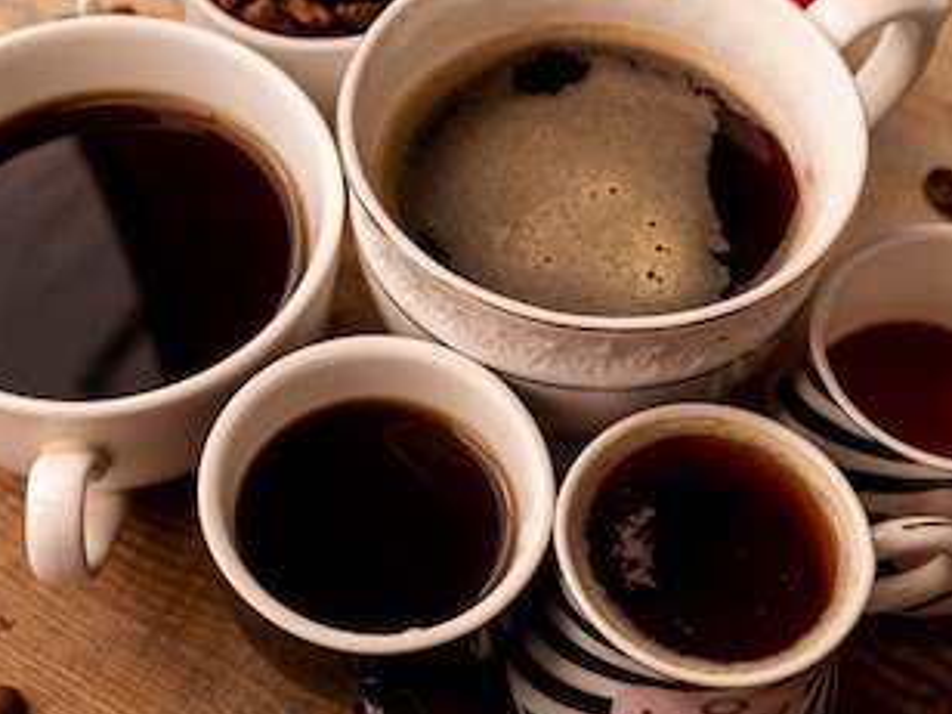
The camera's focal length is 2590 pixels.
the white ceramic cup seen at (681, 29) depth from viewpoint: 515 mm
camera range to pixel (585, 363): 475 mm
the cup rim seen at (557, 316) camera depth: 463 mm
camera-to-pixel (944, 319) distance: 525 mm
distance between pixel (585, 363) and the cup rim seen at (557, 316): 16 mm
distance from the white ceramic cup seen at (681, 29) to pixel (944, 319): 80 mm
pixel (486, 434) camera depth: 495 mm
